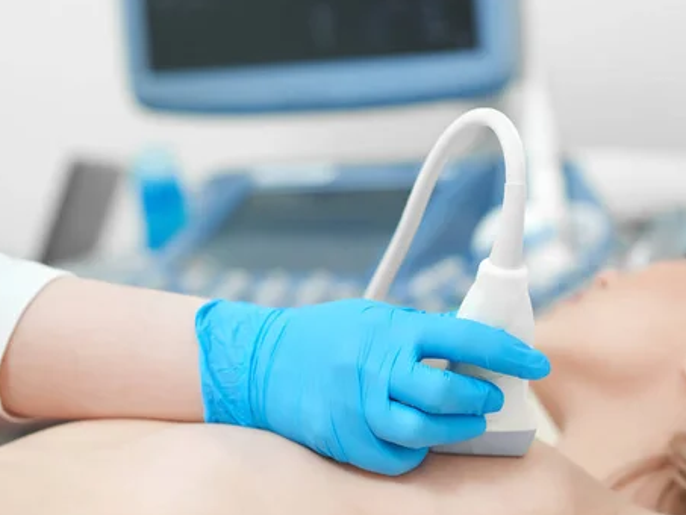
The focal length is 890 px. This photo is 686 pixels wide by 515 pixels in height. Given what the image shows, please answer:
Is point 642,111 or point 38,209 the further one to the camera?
point 38,209

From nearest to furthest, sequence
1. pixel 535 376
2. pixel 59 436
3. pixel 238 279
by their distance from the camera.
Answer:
1. pixel 535 376
2. pixel 59 436
3. pixel 238 279

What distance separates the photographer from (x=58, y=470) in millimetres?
640

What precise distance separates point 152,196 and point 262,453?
0.83m

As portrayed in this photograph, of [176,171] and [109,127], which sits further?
[109,127]

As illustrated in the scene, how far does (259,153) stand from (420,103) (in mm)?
562

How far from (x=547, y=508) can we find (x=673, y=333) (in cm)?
27

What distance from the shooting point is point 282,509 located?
611 mm

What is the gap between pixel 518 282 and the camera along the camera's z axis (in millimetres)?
582

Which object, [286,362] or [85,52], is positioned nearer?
[286,362]

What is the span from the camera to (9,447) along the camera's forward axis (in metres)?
0.69

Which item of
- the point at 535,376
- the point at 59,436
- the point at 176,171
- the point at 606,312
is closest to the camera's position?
the point at 535,376

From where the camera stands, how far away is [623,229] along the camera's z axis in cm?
140

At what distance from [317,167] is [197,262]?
0.30m

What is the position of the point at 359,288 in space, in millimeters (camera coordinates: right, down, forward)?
(20, 39, 1103)

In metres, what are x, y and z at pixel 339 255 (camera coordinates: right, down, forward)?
(0.00, 0.00, 1.23)

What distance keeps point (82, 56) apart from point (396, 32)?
2.59 ft

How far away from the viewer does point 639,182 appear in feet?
4.43

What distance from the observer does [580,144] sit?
62.1 inches

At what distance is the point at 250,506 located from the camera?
607 mm

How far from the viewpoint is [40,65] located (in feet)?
5.87

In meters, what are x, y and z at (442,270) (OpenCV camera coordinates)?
(0.13, 0.02, 1.14)

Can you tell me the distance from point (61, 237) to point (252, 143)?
44cm
